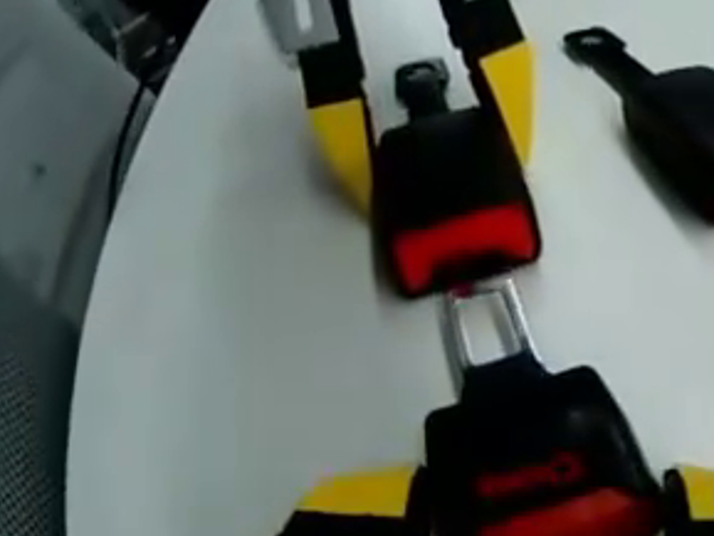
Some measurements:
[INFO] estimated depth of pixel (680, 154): 5.8 inches
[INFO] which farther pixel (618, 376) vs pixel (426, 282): Pixel (426, 282)
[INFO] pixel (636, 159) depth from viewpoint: 7.0 inches
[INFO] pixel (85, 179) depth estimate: 12.5 inches
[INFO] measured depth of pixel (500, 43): 6.8 inches
